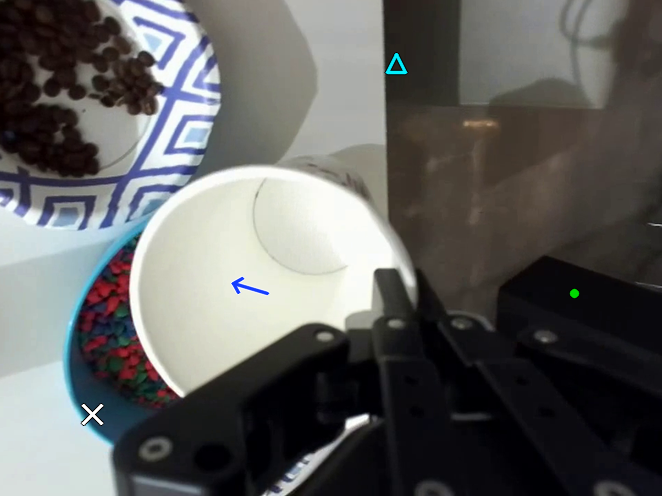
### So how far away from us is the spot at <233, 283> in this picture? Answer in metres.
0.21

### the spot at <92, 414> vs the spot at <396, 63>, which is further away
spot at <396, 63>

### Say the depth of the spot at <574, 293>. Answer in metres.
2.59

